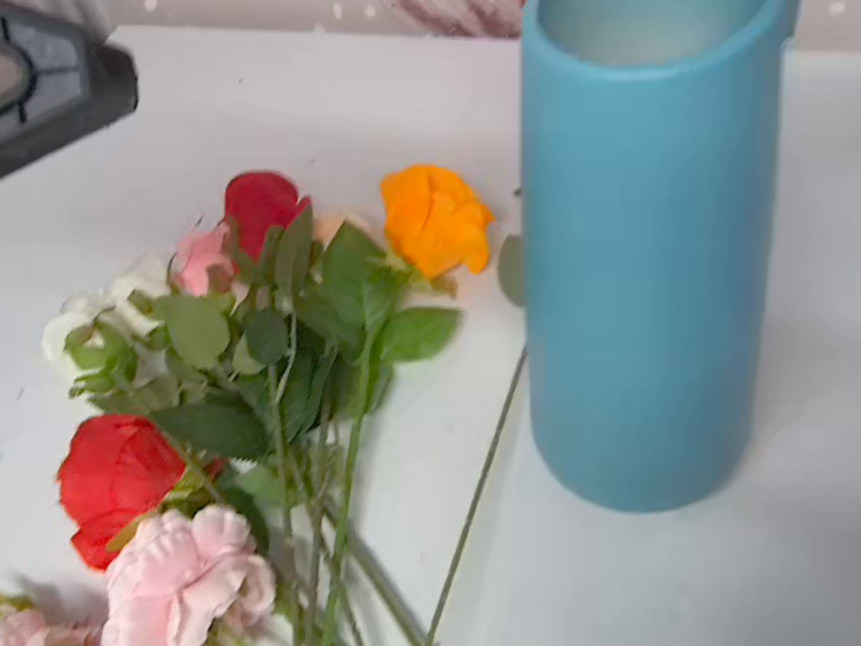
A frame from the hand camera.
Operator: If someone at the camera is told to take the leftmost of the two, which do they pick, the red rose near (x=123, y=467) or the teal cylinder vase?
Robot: the red rose
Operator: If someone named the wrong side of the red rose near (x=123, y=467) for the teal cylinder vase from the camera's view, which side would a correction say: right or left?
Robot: right
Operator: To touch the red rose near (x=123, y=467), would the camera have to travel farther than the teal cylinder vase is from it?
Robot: yes
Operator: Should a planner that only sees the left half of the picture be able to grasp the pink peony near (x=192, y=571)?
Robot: yes
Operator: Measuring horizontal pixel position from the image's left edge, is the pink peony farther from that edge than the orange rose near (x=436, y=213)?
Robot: no
